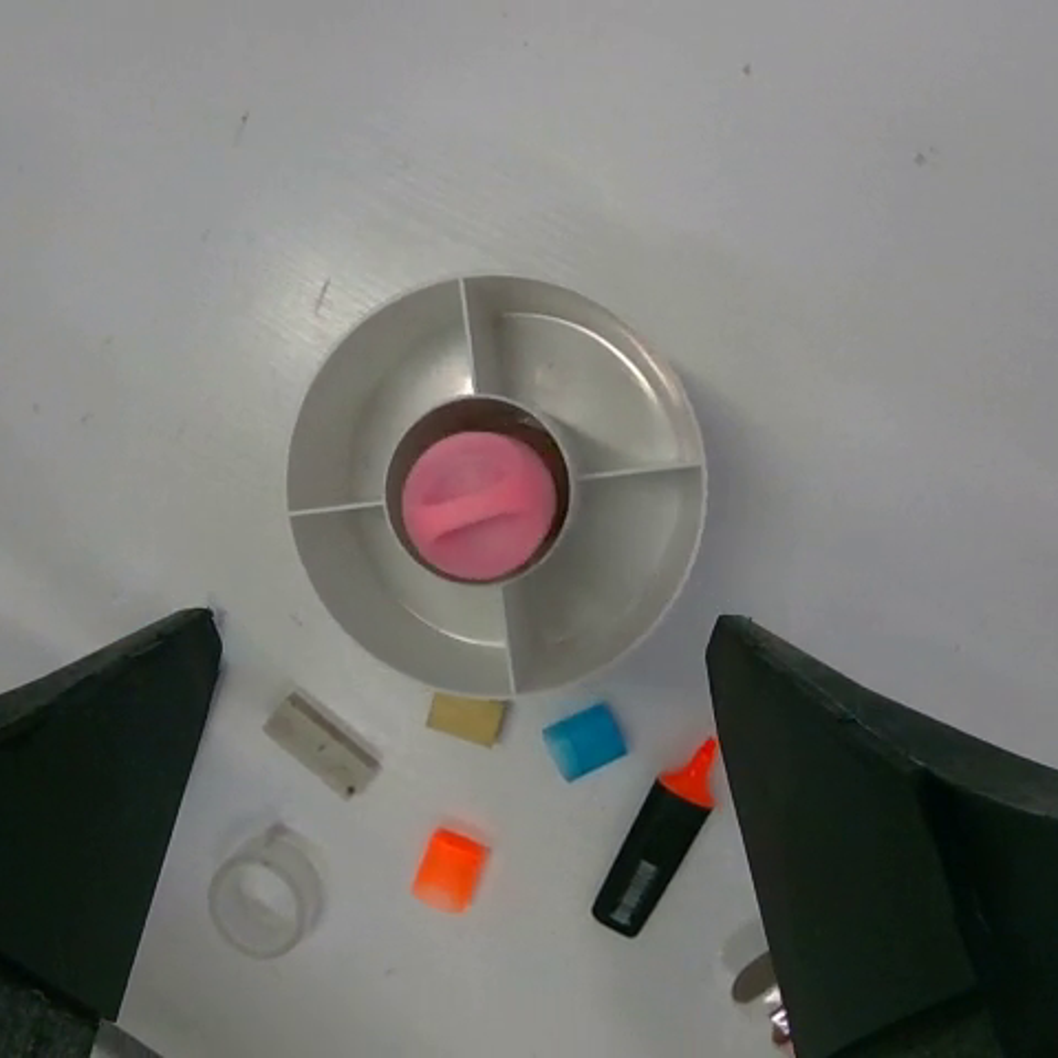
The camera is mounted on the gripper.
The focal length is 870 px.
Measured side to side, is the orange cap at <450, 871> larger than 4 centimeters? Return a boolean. False
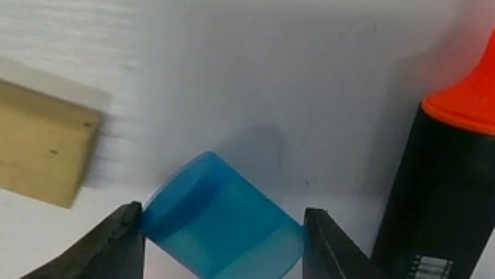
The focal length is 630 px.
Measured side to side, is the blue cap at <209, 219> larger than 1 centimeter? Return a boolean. True
